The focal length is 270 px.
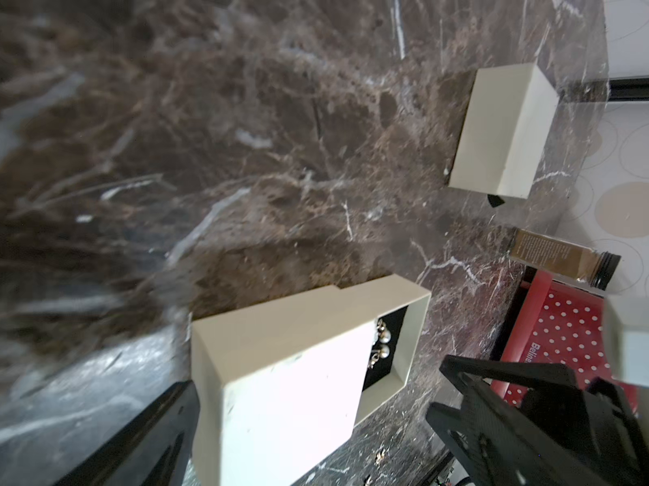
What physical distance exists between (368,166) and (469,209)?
157mm

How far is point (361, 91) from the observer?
0.443ft

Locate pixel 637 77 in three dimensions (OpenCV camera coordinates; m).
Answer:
(0.601, -0.298, 0.515)

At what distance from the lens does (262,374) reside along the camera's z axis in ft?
0.32

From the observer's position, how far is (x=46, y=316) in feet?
0.28

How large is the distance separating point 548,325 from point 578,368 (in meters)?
0.07

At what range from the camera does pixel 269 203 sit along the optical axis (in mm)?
121

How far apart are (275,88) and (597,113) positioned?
664 mm

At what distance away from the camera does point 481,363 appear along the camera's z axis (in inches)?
7.79

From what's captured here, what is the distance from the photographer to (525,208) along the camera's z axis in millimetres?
382

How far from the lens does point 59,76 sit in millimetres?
72

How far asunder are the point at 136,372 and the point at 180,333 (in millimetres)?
20

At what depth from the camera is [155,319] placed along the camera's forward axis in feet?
0.35

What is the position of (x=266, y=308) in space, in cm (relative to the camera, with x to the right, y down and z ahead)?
(-2.7, 2.9, 13.0)

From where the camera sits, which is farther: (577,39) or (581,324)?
(581,324)

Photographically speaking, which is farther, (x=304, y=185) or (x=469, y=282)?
(x=469, y=282)

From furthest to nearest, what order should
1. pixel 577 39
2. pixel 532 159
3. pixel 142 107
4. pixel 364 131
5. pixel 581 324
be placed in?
pixel 581 324, pixel 577 39, pixel 532 159, pixel 364 131, pixel 142 107

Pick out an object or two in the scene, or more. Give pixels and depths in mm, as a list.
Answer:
- cream sleeve (279, 399): 107 mm
- brown bottle (561, 258): 337 mm
